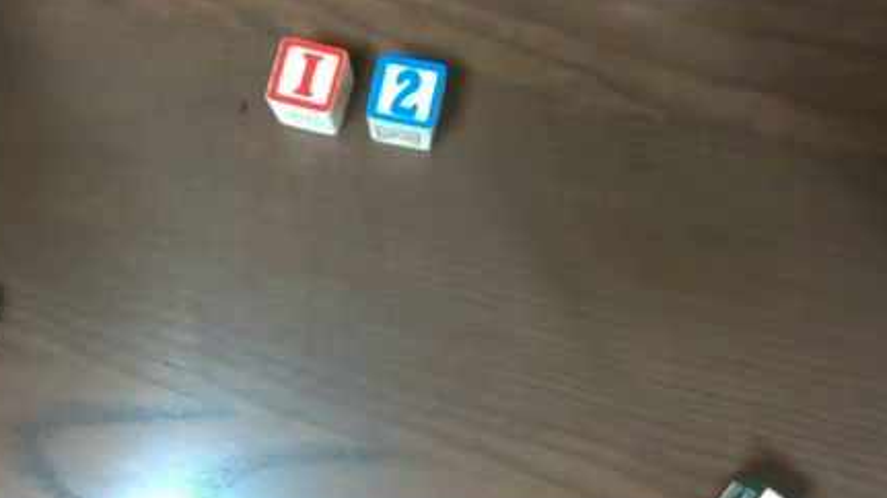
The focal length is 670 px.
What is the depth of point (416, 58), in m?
0.32
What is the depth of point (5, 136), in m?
0.33
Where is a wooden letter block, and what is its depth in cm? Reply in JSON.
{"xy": [404, 101], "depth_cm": 28.6}
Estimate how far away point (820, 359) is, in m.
0.29
